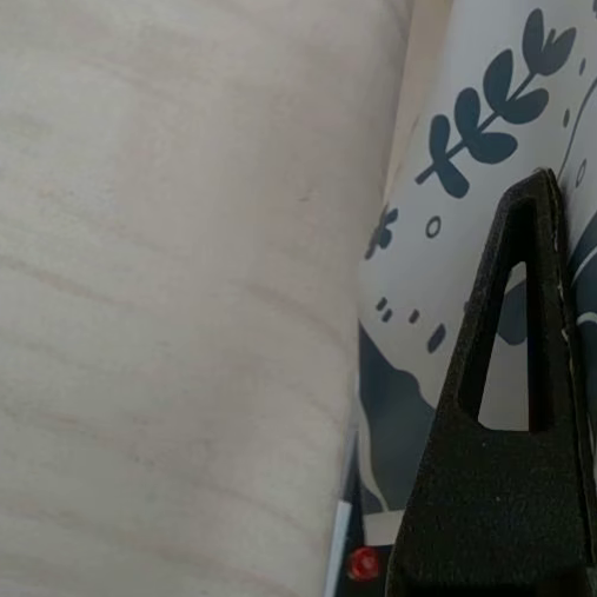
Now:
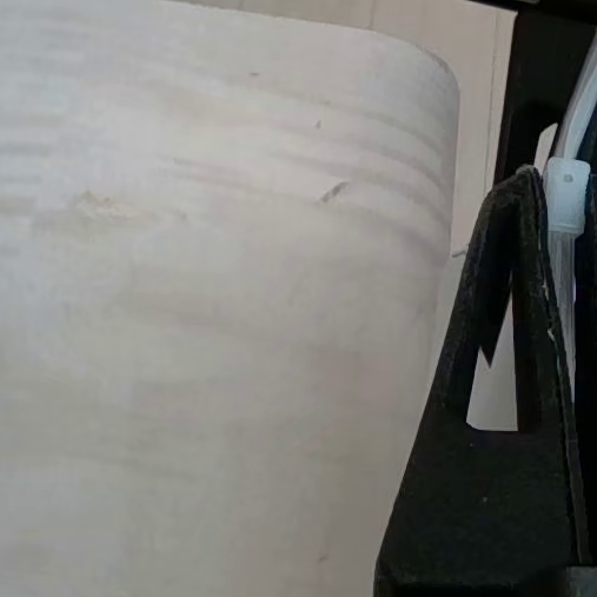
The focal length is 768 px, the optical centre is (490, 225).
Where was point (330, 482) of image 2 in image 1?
[314, 146]
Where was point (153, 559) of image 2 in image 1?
[149, 160]
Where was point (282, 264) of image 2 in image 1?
out of view
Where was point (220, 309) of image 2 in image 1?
out of view
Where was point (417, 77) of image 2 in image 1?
out of view
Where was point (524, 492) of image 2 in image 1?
on the gripper
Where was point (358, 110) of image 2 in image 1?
out of view
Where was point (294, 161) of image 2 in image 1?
out of view
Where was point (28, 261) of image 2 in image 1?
out of view
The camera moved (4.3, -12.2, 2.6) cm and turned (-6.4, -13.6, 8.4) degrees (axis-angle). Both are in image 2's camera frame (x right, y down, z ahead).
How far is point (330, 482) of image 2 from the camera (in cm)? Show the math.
Same point in image 1: (314, 146)
Lens distortion: small
With the camera's turn undone = (314, 146) rotated by (6.4, 13.6, -8.4) degrees = (482, 74)
Parallax in y = 74 - 482 = -408 px
Pixels from centre = 74 - 225 = -151 px
Depth = (focal length * move down - pixels from centre * move ahead) / parallax = (768 * (-12.2) - (-151) * 2.6) / (-408) = (-9369.6 - (-392.6)) / (-408) = -8977 / (-408) = 22.0 cm
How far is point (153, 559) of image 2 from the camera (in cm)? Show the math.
Same point in image 1: (149, 160)
Lens distortion: small
With the camera's turn undone = (149, 160) rotated by (6.4, 13.6, -8.4) degrees = (335, 115)
Parallax in y = 115 - 559 = -444 px
Pixels from centre = 115 - 225 = -110 px
Depth = (focal length * move down - pixels from centre * move ahead) / parallax = (768 * (-12.2) - (-110) * 2.6) / (-444) = (-9369.6 - (-286)) / (-444) = -9083.6 / (-444) = 20.5 cm
